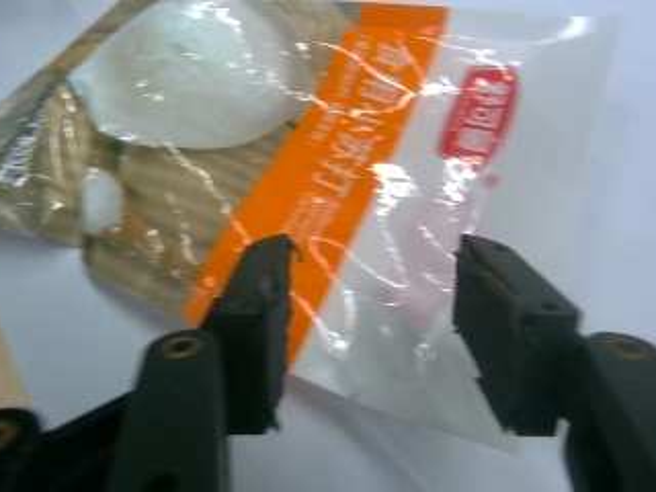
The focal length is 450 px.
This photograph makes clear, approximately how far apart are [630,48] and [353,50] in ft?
0.429

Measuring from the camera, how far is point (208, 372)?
0.064 meters

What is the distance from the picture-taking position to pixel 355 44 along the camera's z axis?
0.197 meters

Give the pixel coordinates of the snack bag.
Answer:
[312, 173]

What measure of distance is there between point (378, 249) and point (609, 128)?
0.378 ft

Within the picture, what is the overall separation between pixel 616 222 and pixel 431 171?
0.231ft

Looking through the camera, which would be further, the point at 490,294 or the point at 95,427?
the point at 490,294

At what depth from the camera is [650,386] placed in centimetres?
6.0

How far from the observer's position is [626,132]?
0.182 meters

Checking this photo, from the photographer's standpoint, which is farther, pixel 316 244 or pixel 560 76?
pixel 560 76

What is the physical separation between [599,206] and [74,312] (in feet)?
0.647

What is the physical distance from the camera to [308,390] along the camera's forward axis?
0.488 feet

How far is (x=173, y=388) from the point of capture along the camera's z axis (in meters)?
0.061

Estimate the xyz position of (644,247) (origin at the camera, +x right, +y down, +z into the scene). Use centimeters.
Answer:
(11.4, 0.0, 15.8)

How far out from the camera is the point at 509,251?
0.095 meters

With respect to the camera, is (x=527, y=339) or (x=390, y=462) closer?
(x=527, y=339)

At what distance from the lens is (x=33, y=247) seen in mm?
170

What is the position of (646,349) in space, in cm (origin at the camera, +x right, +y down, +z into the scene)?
(4.9, 1.6, 6.8)
